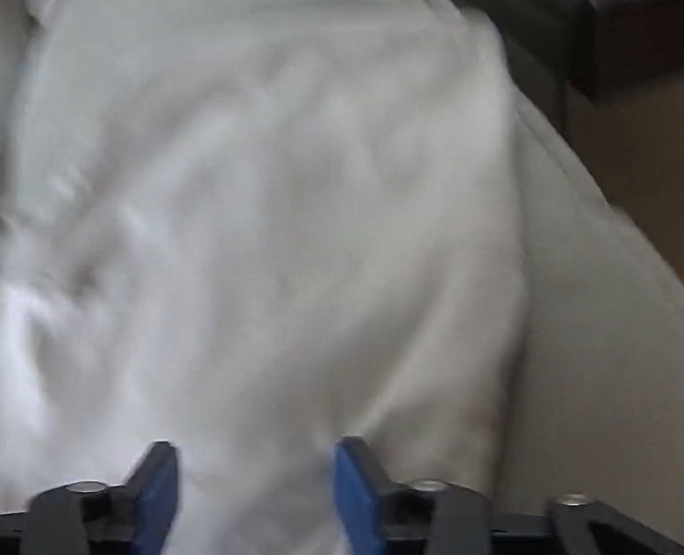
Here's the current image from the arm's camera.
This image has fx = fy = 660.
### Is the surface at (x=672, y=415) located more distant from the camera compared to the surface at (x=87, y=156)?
nope

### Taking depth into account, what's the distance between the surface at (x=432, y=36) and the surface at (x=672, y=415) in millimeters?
189

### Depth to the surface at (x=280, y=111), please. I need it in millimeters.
249

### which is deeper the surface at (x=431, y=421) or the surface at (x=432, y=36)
surface at (x=432, y=36)

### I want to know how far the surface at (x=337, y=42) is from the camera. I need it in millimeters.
279

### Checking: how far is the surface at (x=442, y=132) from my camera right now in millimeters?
229

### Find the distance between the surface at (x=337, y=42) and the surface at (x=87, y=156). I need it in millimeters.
120

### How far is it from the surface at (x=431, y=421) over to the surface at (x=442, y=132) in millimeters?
115

